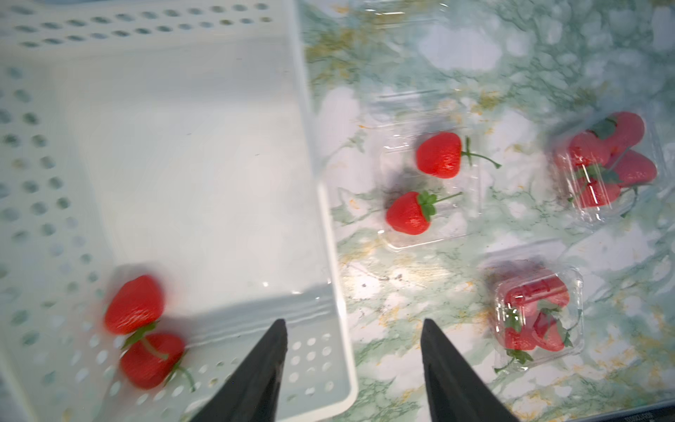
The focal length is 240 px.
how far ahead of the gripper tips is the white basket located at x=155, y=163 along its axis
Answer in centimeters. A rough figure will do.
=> Around 14 centimeters to go.
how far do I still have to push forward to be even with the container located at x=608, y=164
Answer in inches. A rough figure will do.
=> About 6 inches, forward only.
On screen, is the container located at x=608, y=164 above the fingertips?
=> Yep.
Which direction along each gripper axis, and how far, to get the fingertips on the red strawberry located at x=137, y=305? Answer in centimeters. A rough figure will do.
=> Go 19 centimeters to the left, 9 centimeters down and 8 centimeters forward.
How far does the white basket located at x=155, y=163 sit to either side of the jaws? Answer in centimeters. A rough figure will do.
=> 17 centimeters to the left, roughly.
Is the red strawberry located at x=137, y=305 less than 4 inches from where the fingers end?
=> nope
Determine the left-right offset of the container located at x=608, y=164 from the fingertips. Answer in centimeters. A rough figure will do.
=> Maybe 26 centimeters to the right.
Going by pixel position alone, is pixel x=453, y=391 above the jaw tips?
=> Nope.
